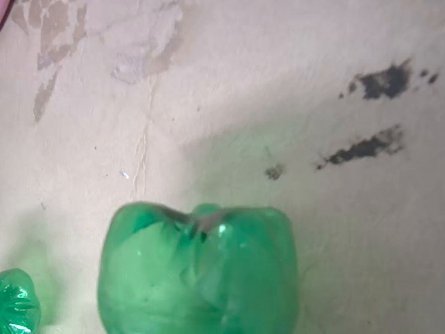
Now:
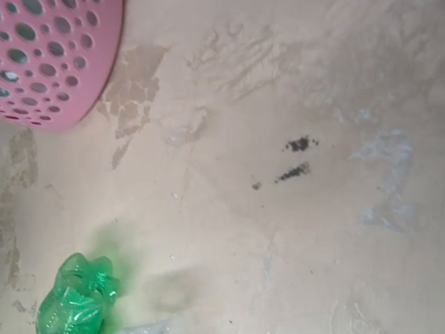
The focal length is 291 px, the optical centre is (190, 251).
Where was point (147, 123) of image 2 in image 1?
[83, 39]
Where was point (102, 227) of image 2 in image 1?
[26, 215]
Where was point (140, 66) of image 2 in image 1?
out of view
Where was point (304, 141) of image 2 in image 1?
[398, 73]
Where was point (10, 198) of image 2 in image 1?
out of view
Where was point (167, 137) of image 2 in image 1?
[114, 65]
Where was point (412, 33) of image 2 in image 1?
out of view
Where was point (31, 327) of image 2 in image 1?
out of view
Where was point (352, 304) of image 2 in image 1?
out of view
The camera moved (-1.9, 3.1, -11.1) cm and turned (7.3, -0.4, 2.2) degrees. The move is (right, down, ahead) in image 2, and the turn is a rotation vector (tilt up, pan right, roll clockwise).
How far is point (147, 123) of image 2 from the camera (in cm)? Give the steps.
In image 1: (83, 39)
Lens distortion: small, but non-square pixels can throw off triangulation
Depth ≈ 27.9 cm
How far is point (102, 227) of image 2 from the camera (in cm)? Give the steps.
In image 1: (26, 215)
Lens distortion: small
Without the rotation = (26, 215) rotated by (-7.3, 0.4, -2.2) degrees = (29, 259)
Parallax in x = 29 - 102 = -73 px
Pixels from centre = 29 - 190 = -161 px
Depth = (focal length × move right - pixels from centre × move ahead) / parallax = (291 × (-1.9) - (-161) × (-11.1)) / (-73) = (-552.9 - 1787.1) / (-73) = -2340 / (-73) = 32.1 cm
